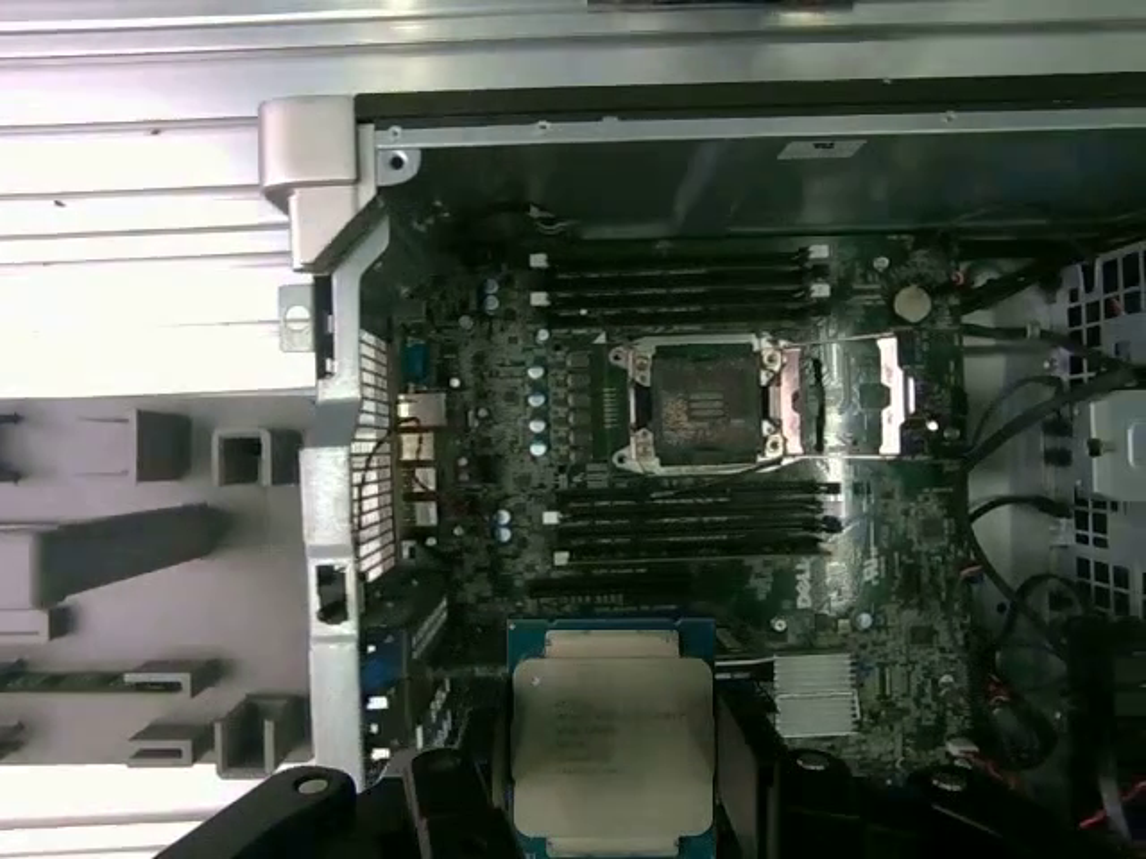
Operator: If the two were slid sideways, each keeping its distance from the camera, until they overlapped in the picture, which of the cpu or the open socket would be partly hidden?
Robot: The open socket
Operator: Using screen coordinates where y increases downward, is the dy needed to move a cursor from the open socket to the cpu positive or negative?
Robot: Positive
